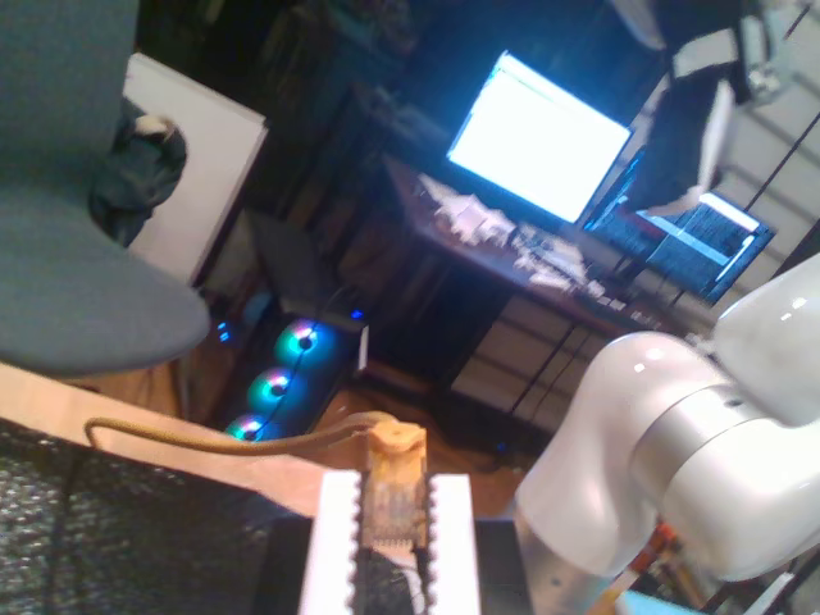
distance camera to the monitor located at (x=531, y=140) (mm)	2138
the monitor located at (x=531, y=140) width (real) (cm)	30.2
